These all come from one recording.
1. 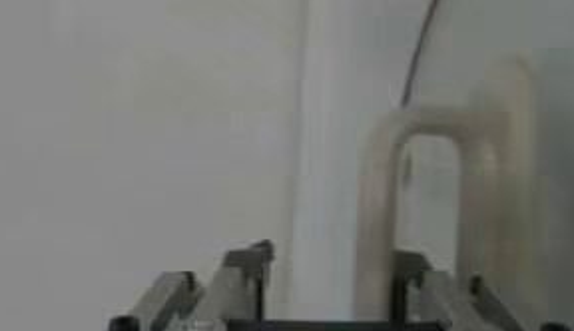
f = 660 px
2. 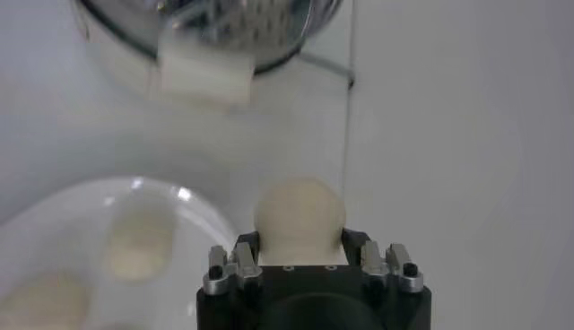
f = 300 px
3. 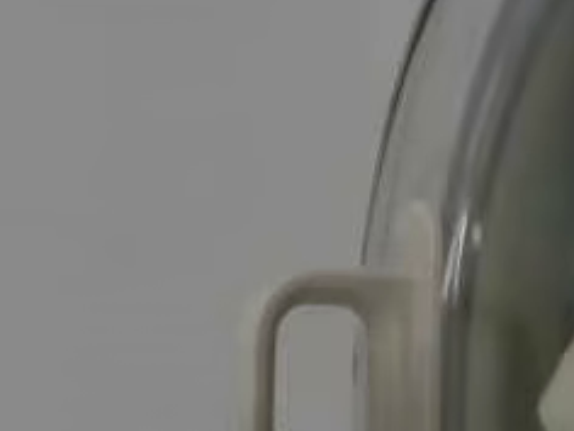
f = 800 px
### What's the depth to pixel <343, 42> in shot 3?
~51.7 cm

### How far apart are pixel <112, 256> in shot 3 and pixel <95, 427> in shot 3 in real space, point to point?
~10.5 cm

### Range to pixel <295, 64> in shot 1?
~57.1 cm

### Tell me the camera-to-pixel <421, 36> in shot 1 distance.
~32.9 cm

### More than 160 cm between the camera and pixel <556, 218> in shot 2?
No

